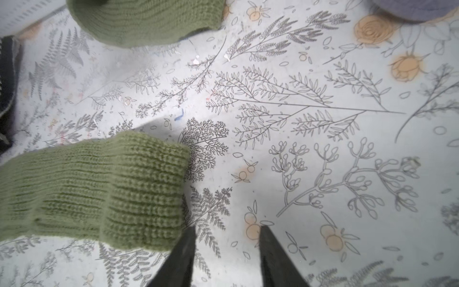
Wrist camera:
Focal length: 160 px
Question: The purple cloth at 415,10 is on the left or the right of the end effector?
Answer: From what I can see, right.

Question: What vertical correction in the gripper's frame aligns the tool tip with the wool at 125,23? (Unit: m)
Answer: In the end effector's frame, the vertical correction needed to align with the wool at 125,23 is 0.126 m up.

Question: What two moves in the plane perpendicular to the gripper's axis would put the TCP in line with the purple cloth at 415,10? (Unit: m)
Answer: It's 0.129 m right and 0.115 m up in the gripper's frame.

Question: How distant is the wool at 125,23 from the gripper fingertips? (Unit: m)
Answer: Approximately 0.267 m.

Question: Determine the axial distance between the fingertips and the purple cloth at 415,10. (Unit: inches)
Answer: Still 3.0 in.

